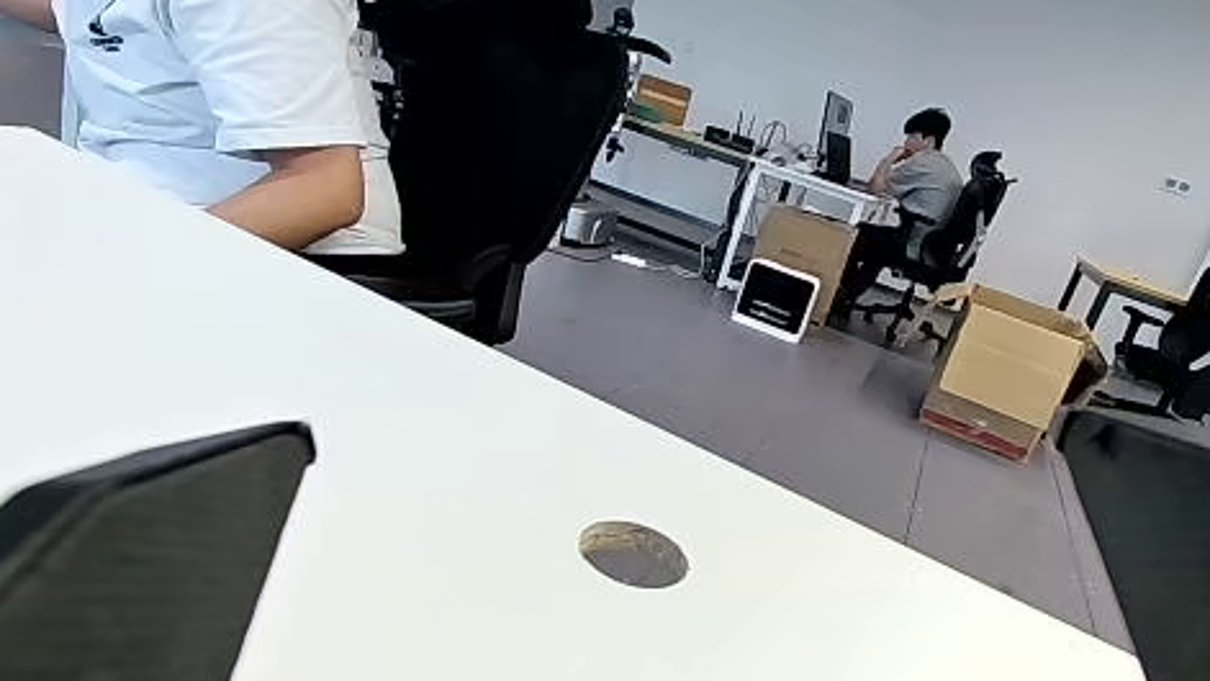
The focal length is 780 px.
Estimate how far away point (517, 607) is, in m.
0.304
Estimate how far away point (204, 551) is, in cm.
7.2
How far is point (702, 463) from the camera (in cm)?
44.8
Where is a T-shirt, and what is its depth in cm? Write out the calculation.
Position in the image: (201, 14)
Endpoints: (73, 96), (353, 40)
Size in the image = √((353 − 73)² + (96 − 40)²) = 286 px
True size ≈ 32.8 cm
Distance from the camera = focal length × true size ÷ size in the image = 780 × 32.8 ÷ 286 = 89.5 cm
